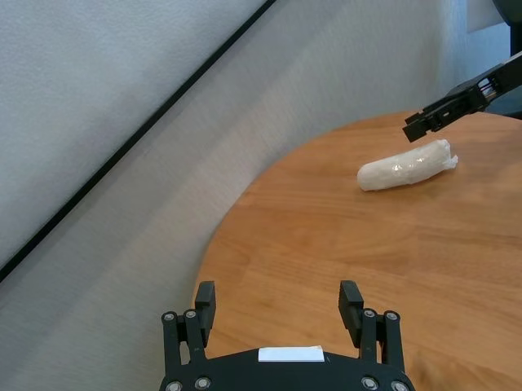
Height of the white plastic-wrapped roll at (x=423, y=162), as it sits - 4.0 centimeters
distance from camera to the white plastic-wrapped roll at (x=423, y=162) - 44.9 centimeters
